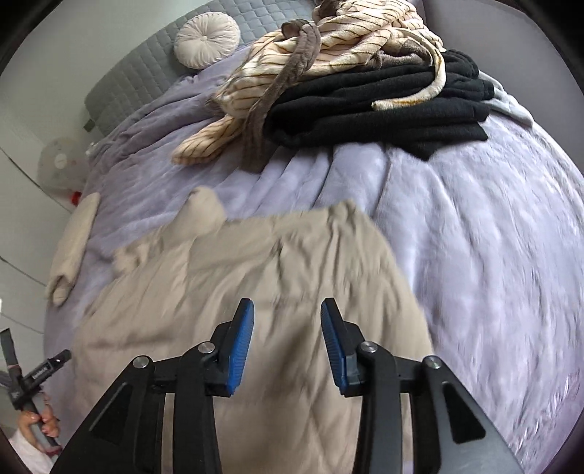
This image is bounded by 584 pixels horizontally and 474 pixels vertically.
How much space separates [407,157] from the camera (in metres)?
0.250

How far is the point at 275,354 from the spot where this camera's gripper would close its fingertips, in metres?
0.043

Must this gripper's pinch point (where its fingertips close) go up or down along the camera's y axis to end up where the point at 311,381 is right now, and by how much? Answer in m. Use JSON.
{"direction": "down", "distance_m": 0.053}

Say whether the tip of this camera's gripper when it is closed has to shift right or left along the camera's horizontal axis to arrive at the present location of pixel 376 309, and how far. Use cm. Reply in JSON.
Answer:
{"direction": "right", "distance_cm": 6.4}

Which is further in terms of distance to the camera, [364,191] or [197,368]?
[364,191]

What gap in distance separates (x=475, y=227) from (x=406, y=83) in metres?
0.226

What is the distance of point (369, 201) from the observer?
236mm

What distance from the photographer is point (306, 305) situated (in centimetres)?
16.0

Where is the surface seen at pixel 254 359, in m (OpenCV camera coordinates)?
(-0.024, 0.081, 0.143)

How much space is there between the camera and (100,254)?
41.3 centimetres

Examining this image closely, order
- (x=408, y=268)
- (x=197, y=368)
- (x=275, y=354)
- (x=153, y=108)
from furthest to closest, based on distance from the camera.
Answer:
1. (x=153, y=108)
2. (x=408, y=268)
3. (x=275, y=354)
4. (x=197, y=368)

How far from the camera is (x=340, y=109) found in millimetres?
255

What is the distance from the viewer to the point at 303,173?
0.959 ft

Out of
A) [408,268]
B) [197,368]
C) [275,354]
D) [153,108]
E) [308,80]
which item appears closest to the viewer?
[197,368]

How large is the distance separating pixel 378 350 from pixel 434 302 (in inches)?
5.40

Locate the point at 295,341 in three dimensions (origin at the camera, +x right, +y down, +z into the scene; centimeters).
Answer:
(0.6, 6.6, 14.5)

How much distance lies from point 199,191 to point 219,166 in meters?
0.138

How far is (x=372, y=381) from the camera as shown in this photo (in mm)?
60

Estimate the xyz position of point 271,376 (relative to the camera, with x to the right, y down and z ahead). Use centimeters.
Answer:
(-1.1, 9.0, 13.5)

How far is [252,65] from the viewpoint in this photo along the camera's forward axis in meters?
0.251

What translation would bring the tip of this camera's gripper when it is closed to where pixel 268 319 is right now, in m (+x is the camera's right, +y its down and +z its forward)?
(-0.015, 0.018, 0.029)

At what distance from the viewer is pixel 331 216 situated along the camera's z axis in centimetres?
21.7

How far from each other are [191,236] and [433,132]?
0.346 metres

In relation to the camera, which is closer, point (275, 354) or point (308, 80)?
point (275, 354)

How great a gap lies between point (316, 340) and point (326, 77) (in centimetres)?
33.1

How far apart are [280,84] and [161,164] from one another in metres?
0.433
